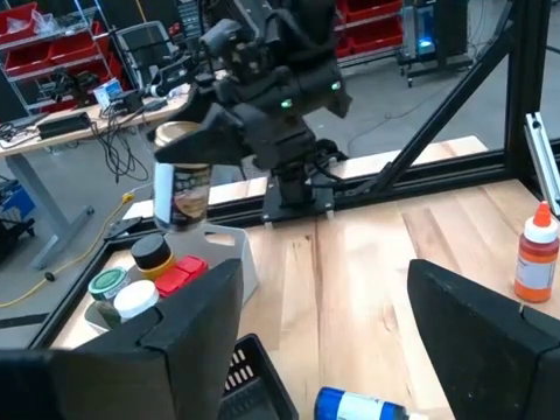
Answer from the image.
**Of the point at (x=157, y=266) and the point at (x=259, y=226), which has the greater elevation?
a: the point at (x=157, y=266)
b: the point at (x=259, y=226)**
a

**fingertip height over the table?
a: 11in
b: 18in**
a

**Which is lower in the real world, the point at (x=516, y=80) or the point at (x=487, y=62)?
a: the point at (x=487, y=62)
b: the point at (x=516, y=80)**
b

